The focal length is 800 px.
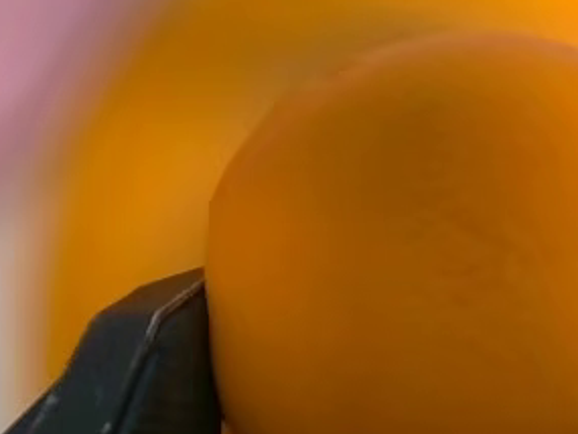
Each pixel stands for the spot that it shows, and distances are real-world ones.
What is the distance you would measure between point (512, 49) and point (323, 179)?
0.082ft

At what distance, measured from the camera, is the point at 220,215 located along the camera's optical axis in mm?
89

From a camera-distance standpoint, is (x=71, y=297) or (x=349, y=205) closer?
(x=349, y=205)

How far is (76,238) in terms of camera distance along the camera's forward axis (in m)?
0.137

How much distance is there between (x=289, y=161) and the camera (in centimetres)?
8.3

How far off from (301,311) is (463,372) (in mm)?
16

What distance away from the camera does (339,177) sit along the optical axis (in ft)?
0.258

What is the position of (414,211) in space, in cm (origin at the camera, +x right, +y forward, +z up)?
(1.2, 7.5, 0.0)

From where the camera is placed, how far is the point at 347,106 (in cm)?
8.3

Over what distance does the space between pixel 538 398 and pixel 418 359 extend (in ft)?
0.036

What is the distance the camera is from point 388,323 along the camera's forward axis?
73mm

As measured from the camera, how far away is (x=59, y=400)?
6.9cm

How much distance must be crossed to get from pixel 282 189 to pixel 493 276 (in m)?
0.023

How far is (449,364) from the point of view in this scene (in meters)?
0.071

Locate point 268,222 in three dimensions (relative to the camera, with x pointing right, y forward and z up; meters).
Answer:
(-0.002, 0.082, -0.001)

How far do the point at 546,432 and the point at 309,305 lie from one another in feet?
0.081

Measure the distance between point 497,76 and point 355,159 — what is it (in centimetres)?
1.7

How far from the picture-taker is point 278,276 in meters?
0.079

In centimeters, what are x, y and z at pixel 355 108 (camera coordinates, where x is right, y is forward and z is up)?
(0.7, 8.2, 1.1)

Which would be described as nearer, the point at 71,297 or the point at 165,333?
the point at 165,333
